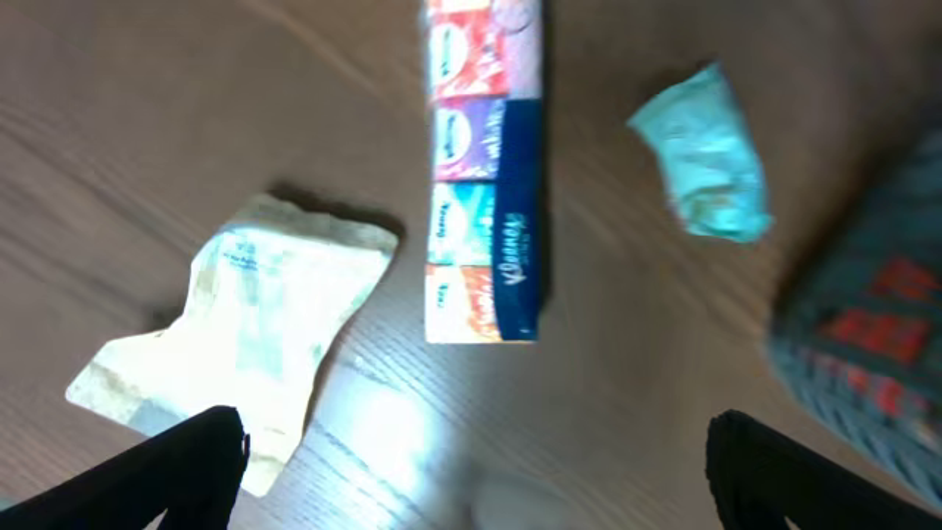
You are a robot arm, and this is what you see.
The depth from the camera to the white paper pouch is thirteen inches.
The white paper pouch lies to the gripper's left.
